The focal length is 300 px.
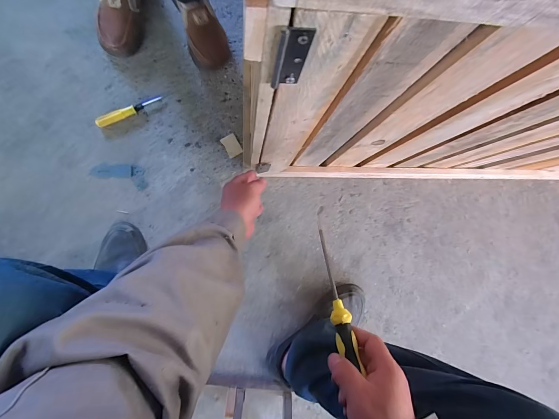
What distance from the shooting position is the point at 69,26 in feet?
2.381

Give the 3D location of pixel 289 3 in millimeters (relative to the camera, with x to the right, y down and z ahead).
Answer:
(6, -125, 180)

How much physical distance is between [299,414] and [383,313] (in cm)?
30.4

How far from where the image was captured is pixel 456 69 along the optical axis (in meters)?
0.286

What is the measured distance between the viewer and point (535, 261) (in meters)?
0.788

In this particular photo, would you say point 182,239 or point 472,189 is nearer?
point 182,239

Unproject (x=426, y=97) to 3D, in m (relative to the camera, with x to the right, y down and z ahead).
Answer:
(0.170, -0.130, 0.342)

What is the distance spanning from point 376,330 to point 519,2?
0.693 m

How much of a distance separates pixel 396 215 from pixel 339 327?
0.461 m

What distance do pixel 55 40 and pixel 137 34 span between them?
0.658 feet

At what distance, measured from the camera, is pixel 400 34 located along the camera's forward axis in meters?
0.229

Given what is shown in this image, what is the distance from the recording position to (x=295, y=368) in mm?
583

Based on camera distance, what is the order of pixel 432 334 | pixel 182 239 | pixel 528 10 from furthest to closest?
pixel 432 334 > pixel 182 239 > pixel 528 10

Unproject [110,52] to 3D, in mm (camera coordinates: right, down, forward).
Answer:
(-408, -380, 715)

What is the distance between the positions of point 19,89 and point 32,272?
67.7cm

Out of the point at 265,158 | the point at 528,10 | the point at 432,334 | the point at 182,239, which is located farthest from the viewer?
the point at 432,334

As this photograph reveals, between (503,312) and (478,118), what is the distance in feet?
2.027

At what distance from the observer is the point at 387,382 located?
315 millimetres

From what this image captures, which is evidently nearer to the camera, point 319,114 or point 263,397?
point 319,114

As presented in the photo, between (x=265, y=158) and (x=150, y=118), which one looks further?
(x=150, y=118)

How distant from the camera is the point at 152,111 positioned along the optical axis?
71.7 cm

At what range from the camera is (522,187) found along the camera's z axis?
31.77 inches

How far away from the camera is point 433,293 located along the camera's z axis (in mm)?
754
